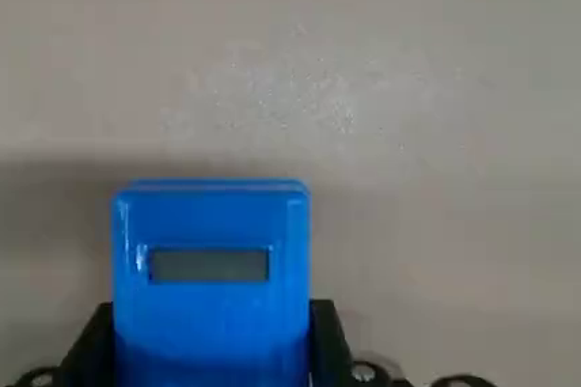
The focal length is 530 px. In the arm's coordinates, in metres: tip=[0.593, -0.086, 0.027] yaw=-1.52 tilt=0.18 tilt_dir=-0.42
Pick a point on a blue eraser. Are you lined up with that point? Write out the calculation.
Blue eraser: at (212, 284)
Where the gripper would land: (220, 319)
Offset right in the image ≈ -0.002 m
Offset up in the image ≈ 0.016 m
Image right, in the arm's axes = (cos(yaw), sin(yaw)) = (cos(-1.52), sin(-1.52)) = (0.051, -0.999)
Image up, in the arm's axes = (-sin(yaw), cos(yaw)) = (0.999, 0.051)
Move = offset right × image right + offset up × image up = -0.002 × (0.051, -0.999) + 0.016 × (0.999, 0.051) = (0.016, 0.003) m
New position = tip + move = (0.593, -0.086) + (0.016, 0.003) = (0.609, -0.083) m
Distance to move = √(0.016² + 0.003²) = 0.016 m
Lined up (within 0.02 m)? 0.016 < 0.02, so yes
